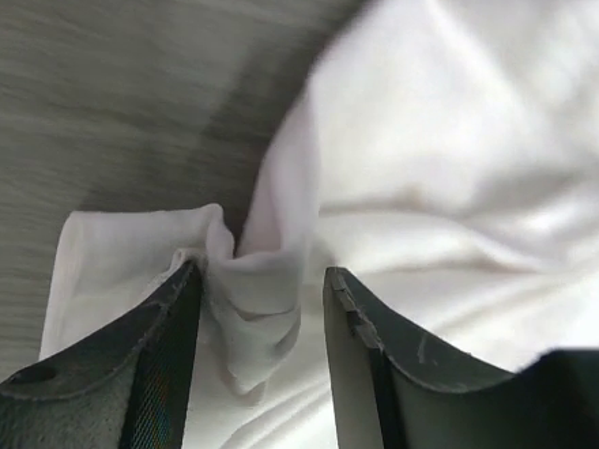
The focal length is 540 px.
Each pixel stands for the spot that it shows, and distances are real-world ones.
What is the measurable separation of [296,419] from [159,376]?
0.090 m

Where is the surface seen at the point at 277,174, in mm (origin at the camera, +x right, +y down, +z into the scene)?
(-6, -13, 144)

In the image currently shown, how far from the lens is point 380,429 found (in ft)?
0.255

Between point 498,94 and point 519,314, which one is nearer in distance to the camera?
point 498,94

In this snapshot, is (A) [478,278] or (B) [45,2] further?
(A) [478,278]

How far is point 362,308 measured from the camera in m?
0.111

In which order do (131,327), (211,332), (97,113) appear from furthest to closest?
(211,332) → (97,113) → (131,327)

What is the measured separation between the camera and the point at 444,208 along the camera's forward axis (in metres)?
0.168

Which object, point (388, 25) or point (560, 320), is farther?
point (560, 320)

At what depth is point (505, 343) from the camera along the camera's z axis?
19.1cm

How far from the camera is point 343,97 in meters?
0.146

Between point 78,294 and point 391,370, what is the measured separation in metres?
0.093

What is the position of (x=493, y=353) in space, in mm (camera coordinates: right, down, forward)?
(68, 45, 191)

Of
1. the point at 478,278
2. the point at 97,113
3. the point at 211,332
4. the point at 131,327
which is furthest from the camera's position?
the point at 478,278

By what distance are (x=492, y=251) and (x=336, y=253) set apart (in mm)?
52

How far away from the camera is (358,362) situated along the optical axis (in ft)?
0.308

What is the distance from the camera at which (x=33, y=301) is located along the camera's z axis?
5.42 inches

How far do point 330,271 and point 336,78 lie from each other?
5.2 cm

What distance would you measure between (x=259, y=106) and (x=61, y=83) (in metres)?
0.049

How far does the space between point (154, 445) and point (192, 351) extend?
0.139 ft

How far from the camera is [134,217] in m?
0.139

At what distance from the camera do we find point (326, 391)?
168 millimetres

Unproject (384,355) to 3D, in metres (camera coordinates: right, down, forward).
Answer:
(0.013, 0.021, 0.085)
